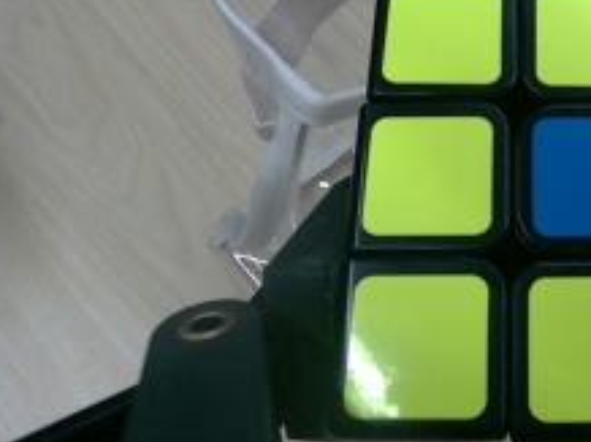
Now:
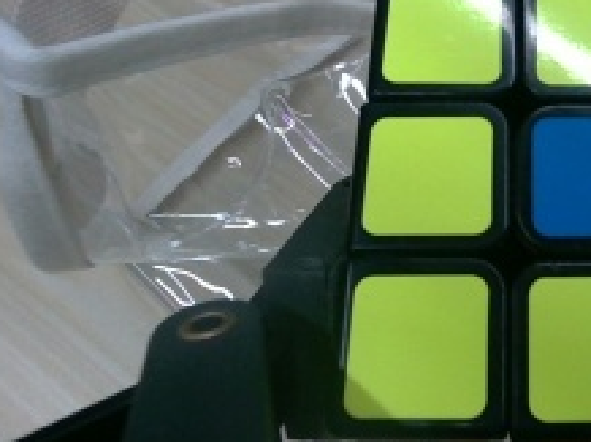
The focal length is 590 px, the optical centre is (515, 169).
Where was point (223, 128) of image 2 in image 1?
[325, 159]
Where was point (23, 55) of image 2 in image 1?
[311, 97]
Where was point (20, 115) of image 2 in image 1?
[292, 134]
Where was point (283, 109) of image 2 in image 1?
hidden
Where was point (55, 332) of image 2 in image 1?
[169, 309]
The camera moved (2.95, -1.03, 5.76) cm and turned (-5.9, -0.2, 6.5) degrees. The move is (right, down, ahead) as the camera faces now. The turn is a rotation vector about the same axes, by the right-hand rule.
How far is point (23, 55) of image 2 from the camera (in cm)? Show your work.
Same point in image 1: (311, 97)
Lens distortion: too large to triangulate
Depth ≈ 10.6 cm
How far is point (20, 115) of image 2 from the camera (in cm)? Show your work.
Same point in image 1: (292, 134)
Lens distortion: small
Corrected for the turn = (292, 134) rotated by (5.9, 0.2, -6.5) degrees = (286, 98)
Disparity in x = 286 - 20 = 266 px
Pixels from centre = 286 - 515 = -229 px
Depth = (focal length · move right - pixels from centre · move ahead) / disparity = (590 · 2.95 - (-229) · 5.76) / 266 = (1740.5 - (-1319.04)) / 266 = 3059.54 / 266 = 11.5 cm
